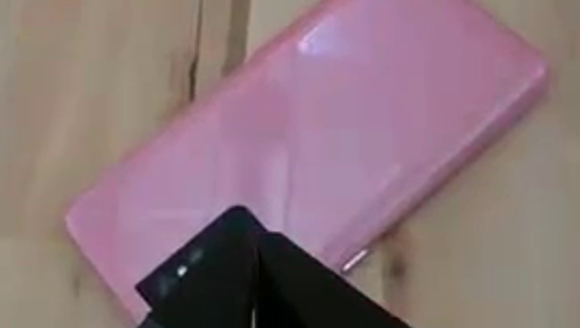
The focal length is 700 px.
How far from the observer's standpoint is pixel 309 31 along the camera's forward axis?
246 mm

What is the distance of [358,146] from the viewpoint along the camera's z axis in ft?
0.751

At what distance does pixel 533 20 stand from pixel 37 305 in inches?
7.63

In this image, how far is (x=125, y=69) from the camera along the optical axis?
0.250m

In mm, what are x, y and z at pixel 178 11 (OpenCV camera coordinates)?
(-43, -58, 259)

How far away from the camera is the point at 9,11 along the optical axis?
0.859 feet

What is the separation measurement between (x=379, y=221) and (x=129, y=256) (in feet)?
0.258

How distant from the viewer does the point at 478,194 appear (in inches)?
8.94

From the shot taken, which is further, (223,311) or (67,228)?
(67,228)

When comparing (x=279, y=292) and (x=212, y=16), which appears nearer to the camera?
(x=279, y=292)

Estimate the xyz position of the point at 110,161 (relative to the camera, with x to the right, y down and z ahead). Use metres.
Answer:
(-0.063, -0.001, 0.235)

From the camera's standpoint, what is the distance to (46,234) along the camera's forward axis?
0.224m

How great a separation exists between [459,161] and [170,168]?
0.303 feet

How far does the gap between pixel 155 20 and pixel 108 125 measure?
0.046 meters

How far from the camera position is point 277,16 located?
25.7 cm

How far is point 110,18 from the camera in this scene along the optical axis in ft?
0.848

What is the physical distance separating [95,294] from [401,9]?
0.142m

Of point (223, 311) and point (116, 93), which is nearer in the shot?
point (223, 311)

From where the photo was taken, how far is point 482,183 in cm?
22.9

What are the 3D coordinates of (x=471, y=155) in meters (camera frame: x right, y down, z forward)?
(0.057, -0.003, 0.230)

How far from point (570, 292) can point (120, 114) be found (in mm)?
153
